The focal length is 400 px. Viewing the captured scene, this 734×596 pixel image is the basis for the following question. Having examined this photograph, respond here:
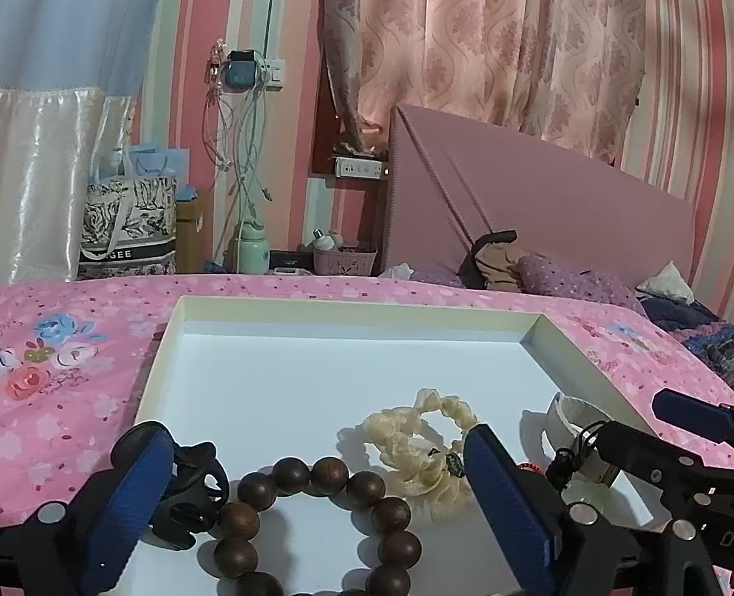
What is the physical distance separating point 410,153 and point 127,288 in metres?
1.005

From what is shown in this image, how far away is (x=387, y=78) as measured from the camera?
3.717 feet

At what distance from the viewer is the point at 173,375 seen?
0.801 feet

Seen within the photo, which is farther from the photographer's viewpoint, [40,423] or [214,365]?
[214,365]

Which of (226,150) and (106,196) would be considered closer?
(106,196)

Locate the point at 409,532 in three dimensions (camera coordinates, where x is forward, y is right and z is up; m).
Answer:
(0.157, 0.022, -0.103)

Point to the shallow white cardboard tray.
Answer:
(356, 310)

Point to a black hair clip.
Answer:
[189,493]

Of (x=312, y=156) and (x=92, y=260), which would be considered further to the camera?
(x=312, y=156)

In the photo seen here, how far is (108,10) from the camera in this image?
456 mm

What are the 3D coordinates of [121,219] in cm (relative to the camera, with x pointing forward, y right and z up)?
(68.7, -48.0, 16.7)

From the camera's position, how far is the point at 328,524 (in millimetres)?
170

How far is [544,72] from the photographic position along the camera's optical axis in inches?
47.79

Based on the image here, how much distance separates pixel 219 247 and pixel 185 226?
301 mm

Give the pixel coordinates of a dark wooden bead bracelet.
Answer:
(313, 538)

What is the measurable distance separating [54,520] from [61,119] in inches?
26.98

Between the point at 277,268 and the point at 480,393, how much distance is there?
3.399 feet

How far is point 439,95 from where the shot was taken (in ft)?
3.989

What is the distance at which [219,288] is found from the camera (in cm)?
36.8

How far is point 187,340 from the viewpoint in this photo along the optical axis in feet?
0.927
